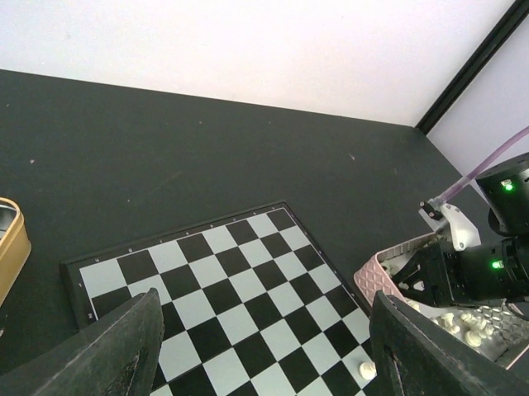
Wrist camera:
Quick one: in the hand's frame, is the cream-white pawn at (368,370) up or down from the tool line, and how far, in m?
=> 0.223 m down
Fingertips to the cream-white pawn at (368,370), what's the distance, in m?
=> 0.285 m
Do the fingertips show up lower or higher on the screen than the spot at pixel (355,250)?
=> lower
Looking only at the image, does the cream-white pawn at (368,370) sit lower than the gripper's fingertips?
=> yes
